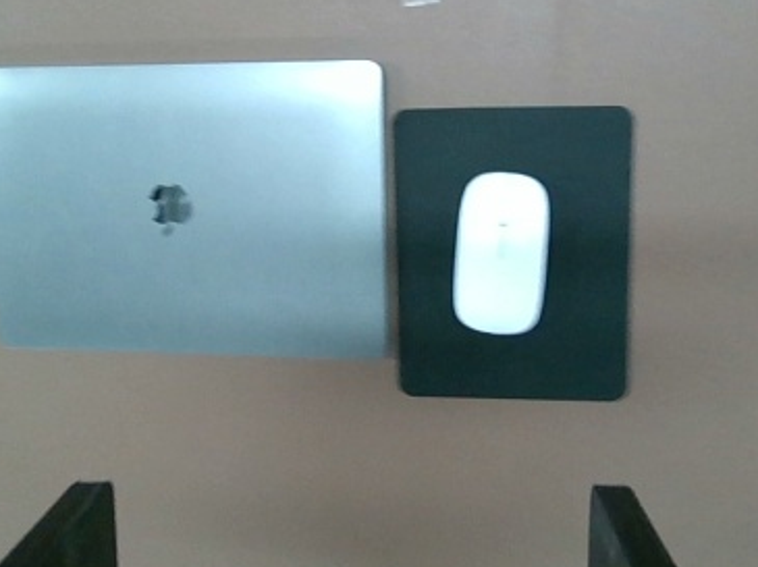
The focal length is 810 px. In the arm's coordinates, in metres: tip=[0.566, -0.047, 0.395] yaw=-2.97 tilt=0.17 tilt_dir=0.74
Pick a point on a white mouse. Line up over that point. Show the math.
White mouse: pixel (503, 252)
Going straight down, the gripper lands at: (472, 186)
Error right in the image ≈ 0.020 m
Error up in the image ≈ -0.046 m
Image right, in the arm's axes = (cos(yaw), sin(yaw)) = (cos(-2.97), sin(-2.97)) = (-0.985, -0.171)
Image up, in the arm's axes = (-sin(yaw), cos(yaw)) = (0.171, -0.985)
Move = error right × image right + error up × image up = 0.020 × (-0.985, -0.171) + (-0.046) × (0.171, -0.985) = (-0.028, 0.042) m
Target = tip + move = (0.566, -0.047) + (-0.028, 0.042) = (0.538, -0.005) m
Length of the move = √((-0.028)² + 0.042²) = 0.050 m
Already lined up (within 0.02 m)? 0.050 ≥ 0.02, so no
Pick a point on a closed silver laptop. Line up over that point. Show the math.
Closed silver laptop: pixel (175, 206)
Going straight down, the gripper lands at: (472, 186)
Error right in the image ≈ -0.210 m
Error up in the image ≈ -0.012 m
Image right, in the arm's axes = (cos(yaw), sin(yaw)) = (cos(-2.97), sin(-2.97)) = (-0.985, -0.171)
Image up, in the arm's axes = (-sin(yaw), cos(yaw)) = (0.171, -0.985)
Move = error right × image right + error up × image up = -0.210 × (-0.985, -0.171) + (-0.012) × (0.171, -0.985) = (0.205, 0.048) m
Target = tip + move = (0.566, -0.047) + (0.205, 0.048) = (0.771, 0.001) m
Length of the move = √(0.205² + 0.048²) = 0.211 m
Already lined up (within 0.02 m)? 0.211 ≥ 0.02, so no
